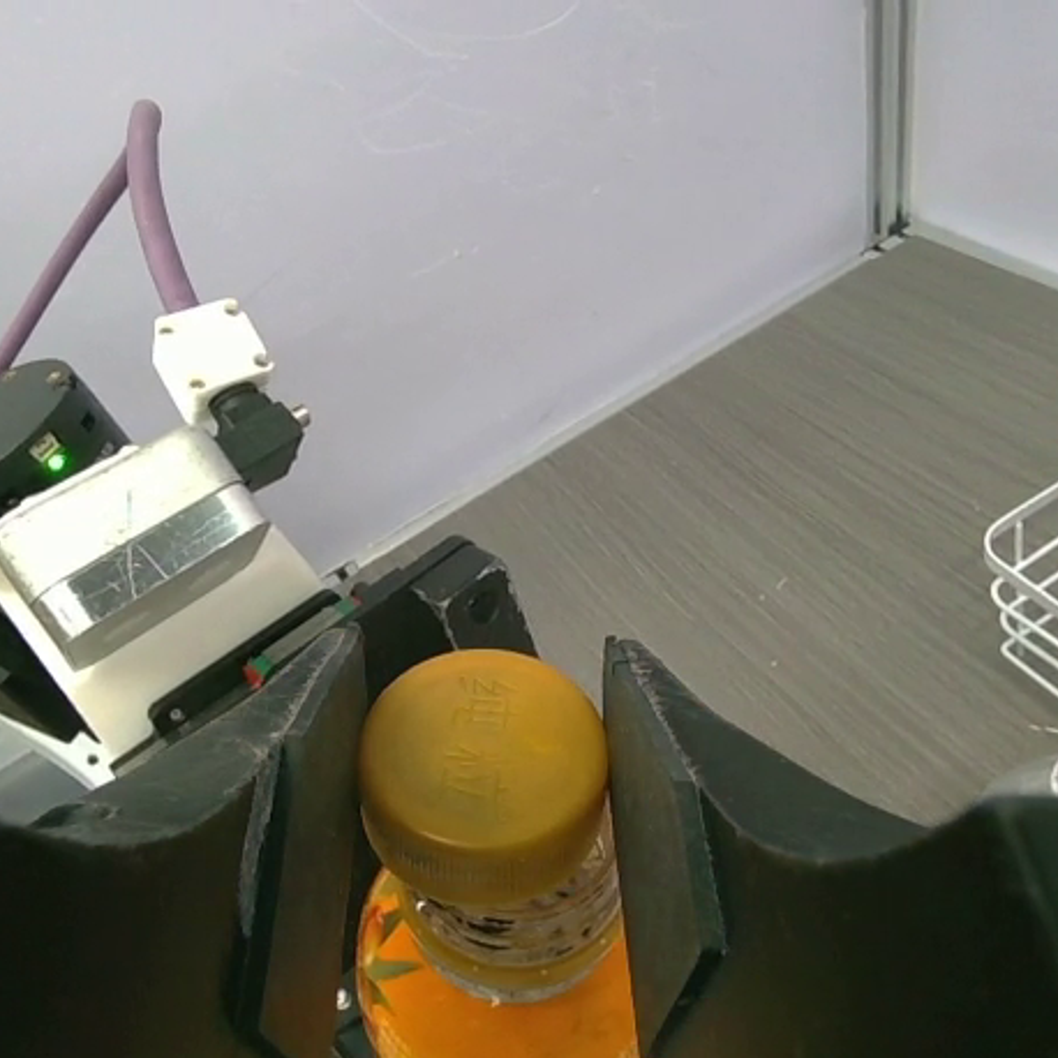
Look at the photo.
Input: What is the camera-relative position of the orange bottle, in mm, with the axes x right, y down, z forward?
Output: (-2, 70, 150)
